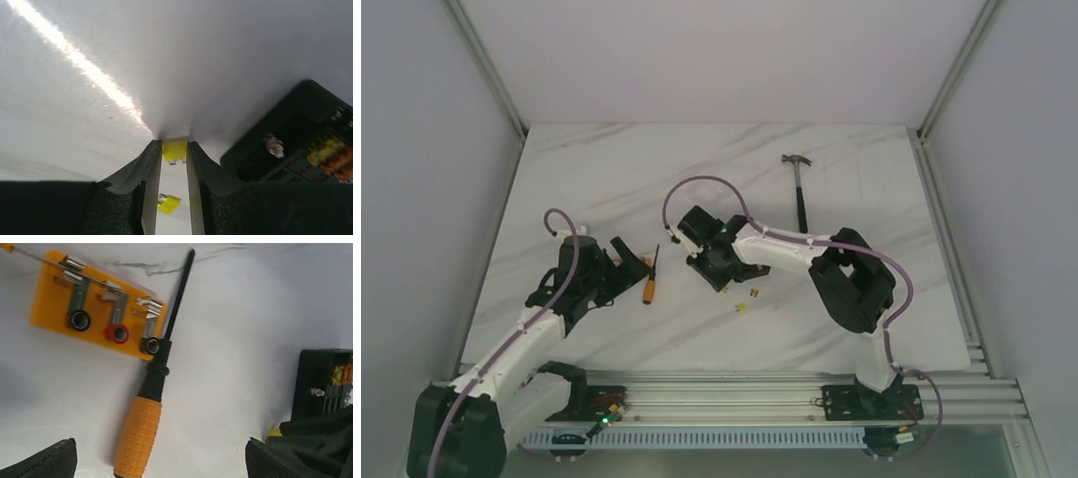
Which way must you shift to be aligned with the flat orange terminal block seen at (99, 306): left or right?
Answer: Left
The gripper needs to line up with the orange-handled screwdriver seen at (139, 439); what side-to-side move does that take?
Answer: 0.7 centimeters left
The orange-handled screwdriver seen at (139, 439): how far in front of the fingers, along the direction the hand points?
Answer: 2.5 centimeters
